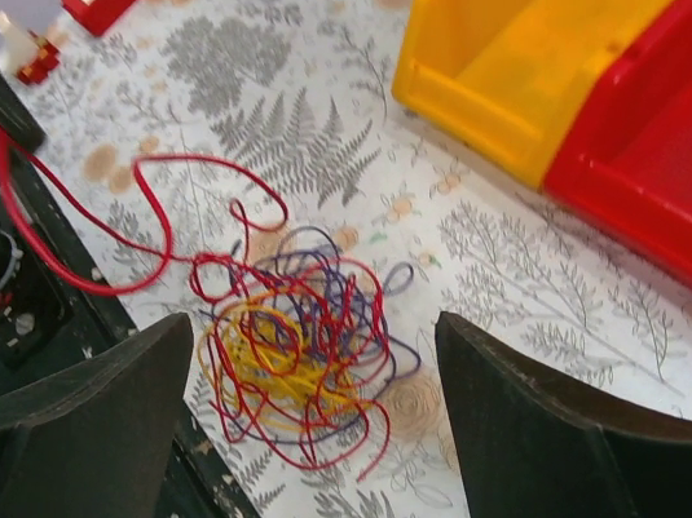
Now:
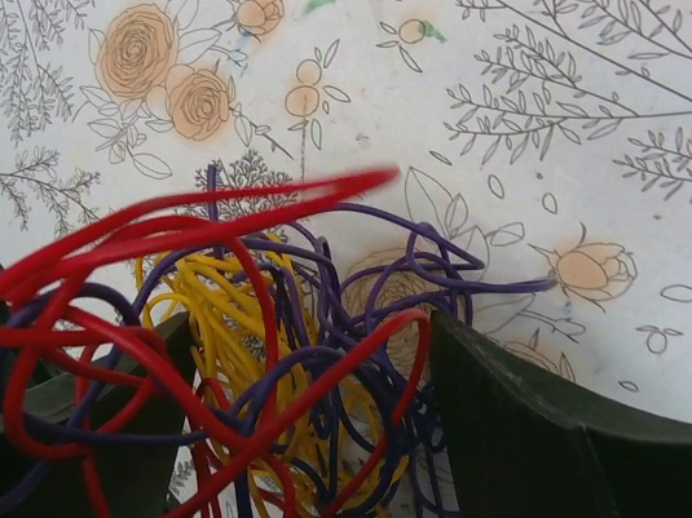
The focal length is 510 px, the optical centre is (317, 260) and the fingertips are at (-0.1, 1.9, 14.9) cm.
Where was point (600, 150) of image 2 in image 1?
[514, 329]
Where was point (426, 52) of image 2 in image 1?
[431, 271]
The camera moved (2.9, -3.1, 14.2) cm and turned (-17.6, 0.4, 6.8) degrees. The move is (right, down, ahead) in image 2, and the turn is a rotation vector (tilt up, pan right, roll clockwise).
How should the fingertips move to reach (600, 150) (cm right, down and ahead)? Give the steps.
Same point in image 1: (514, 329)
Lens distortion: small
Corrected for the turn = (514, 329) rotated by (17.6, -0.4, -6.8) degrees = (510, 147)
Parallax in x = 510 - 600 = -90 px
Pixels from centre = 510 - 317 = 193 px
Depth = (focal length * move right - pixels from centre * move ahead) / parallax = (510 * 2.9 - 193 * 14.2) / (-90) = (1479 - 2740.6) / (-90) = -1261.6 / (-90) = 14.0 cm
Right of the camera ~ 7.9 cm
Down from the camera ~ -3.1 cm
From the fingertips = (right, down, depth) - fingertips = (7.9, -3.1, 14.0) - (-0.1, 1.9, 14.9) = (8.0, -5.0, -0.9) cm
Between the fingers? no
